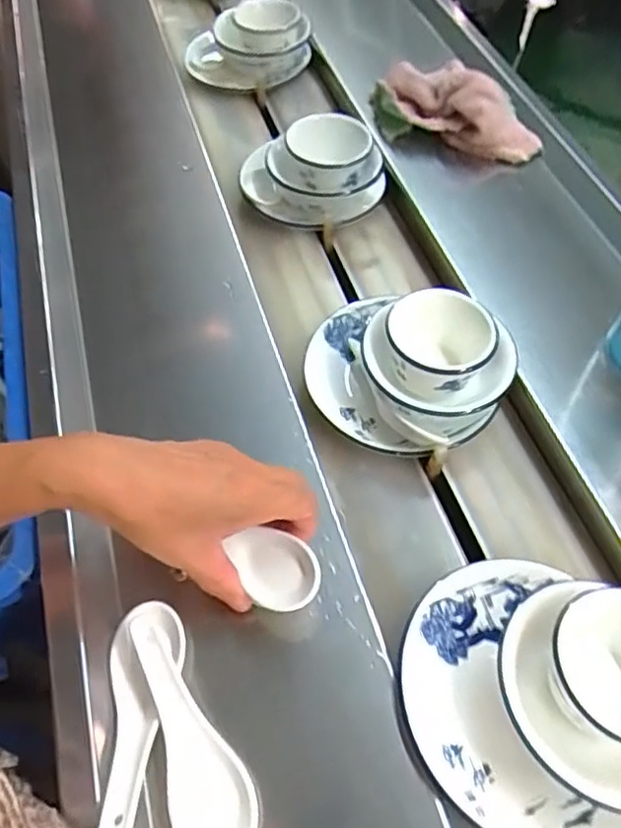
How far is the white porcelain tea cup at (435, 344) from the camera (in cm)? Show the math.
Edge pixels: (386, 339), (498, 339)
Real size ≈ 8.4 cm
Apparent size = 498 − 386 = 112 px
Focal length ≈ 630 px
Depth = focal length × real size ÷ apparent size = 630 × 8.4 ÷ 112 = 47.2 cm
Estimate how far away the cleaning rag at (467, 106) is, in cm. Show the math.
Edge pixels: (371, 108), (541, 141)
Real size ≈ 17.4 cm
Apparent size = √((541 − 371)² + (141 − 108)²) = 173 px
Depth = focal length × real size ÷ apparent size = 630 × 17.4 ÷ 173 = 63.4 cm
